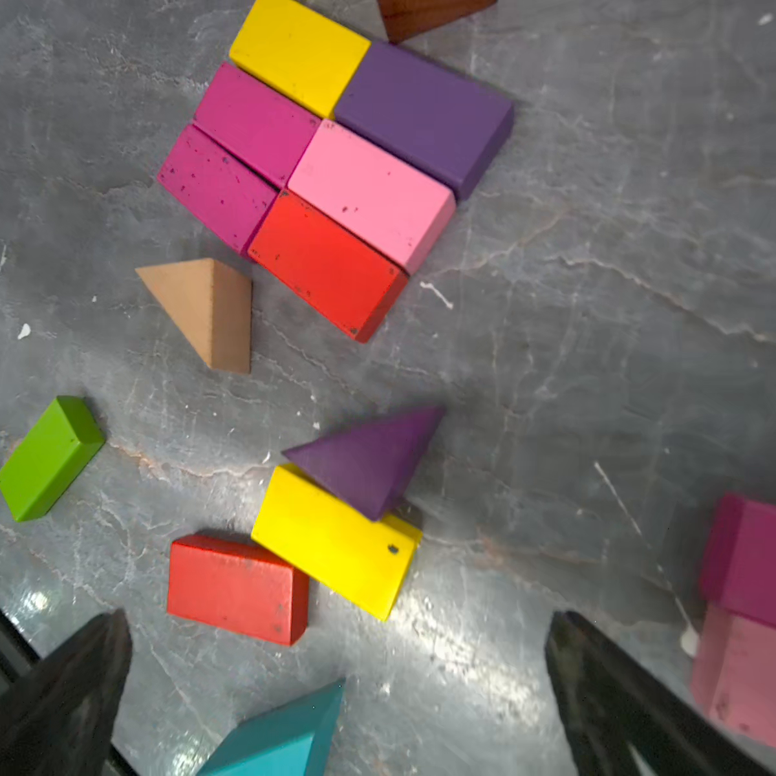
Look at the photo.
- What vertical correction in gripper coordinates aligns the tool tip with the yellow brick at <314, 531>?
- You'd move 3.1 cm down.
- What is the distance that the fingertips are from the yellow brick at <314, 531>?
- About 6.9 cm from the yellow brick at <314, 531>.
